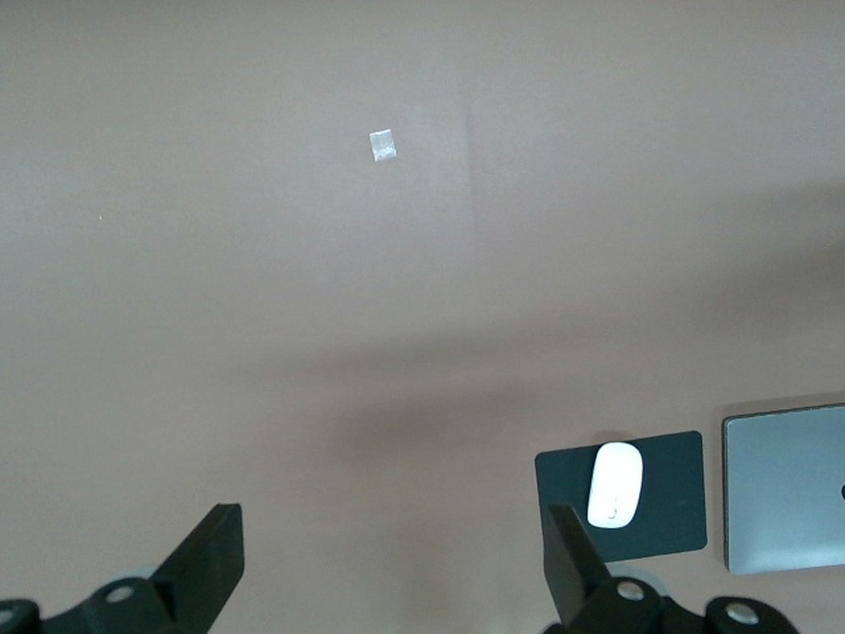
1. Does the white mouse seen at (617, 472) measure under 0.1m across?
Yes.
2. The grey laptop seen at (784, 456) needs to end up where the white mouse seen at (617, 472) is; how far left/right, up/down and forward/back should it go by the camera's axes? Answer in m.
0.209m left; 0.016m down; 0.008m back.
